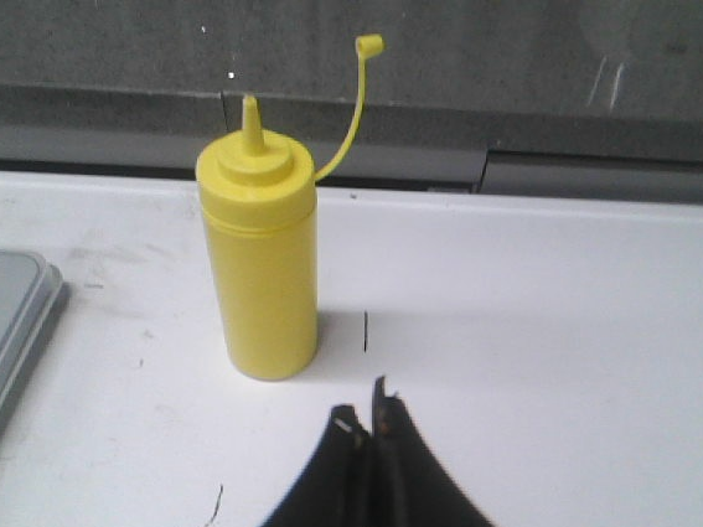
(1) Work out how far the gripper fingertips are from the bottle at 260,265.
[A] 31.5 centimetres
[B] 21.9 centimetres
Solution: B
